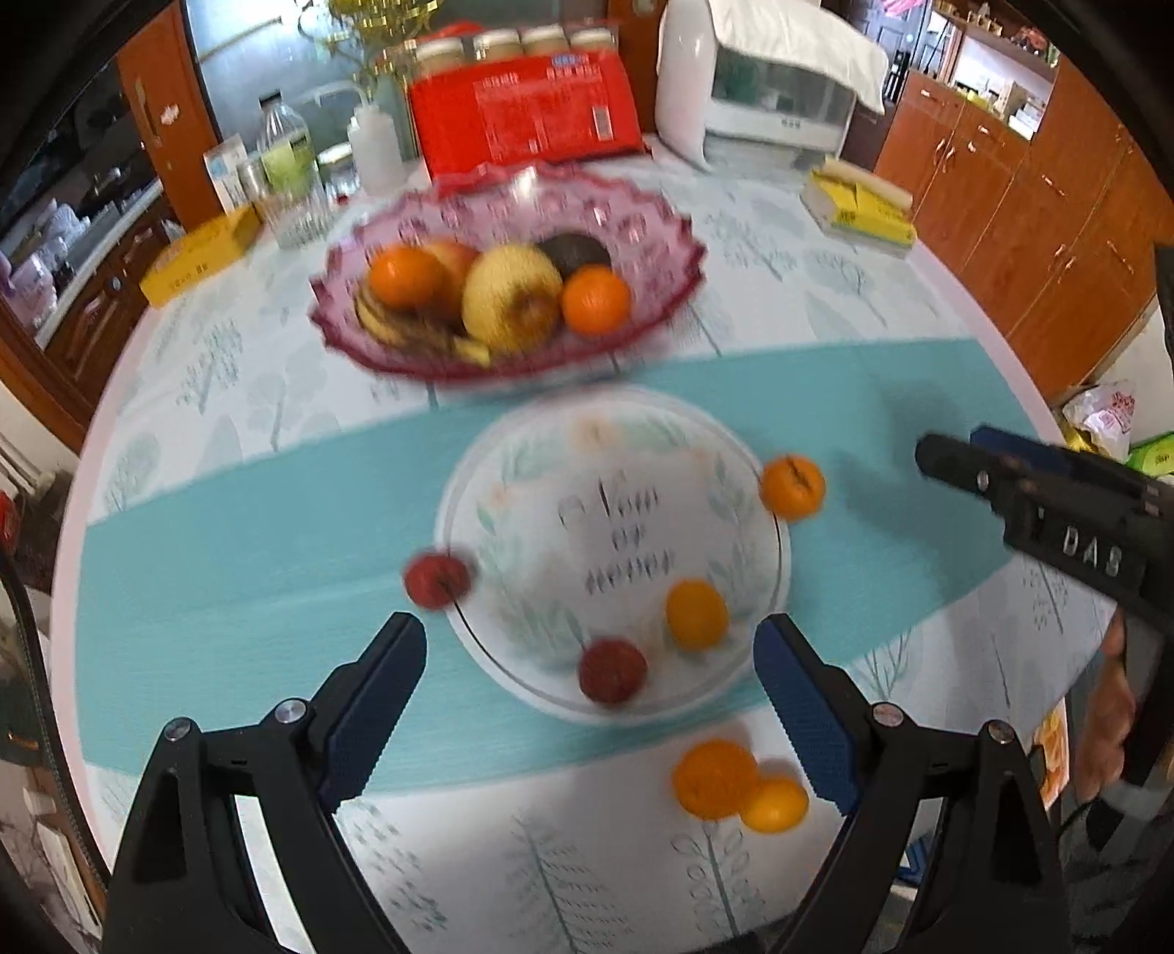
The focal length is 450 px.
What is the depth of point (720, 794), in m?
0.161
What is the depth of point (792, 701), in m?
0.087
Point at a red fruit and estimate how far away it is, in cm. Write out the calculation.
Position in the image: (438, 581)
Endpoints: (437, 553), (437, 610)
Apparent size = 610 - 553 = 57 px
Actual size ≈ 2.8 cm
Depth = focal length · actual size / apparent size = 450 · 2.8 / 57 = 22.1 cm
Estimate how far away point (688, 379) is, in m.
0.301
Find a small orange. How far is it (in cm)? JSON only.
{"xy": [596, 299], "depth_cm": 25.2}
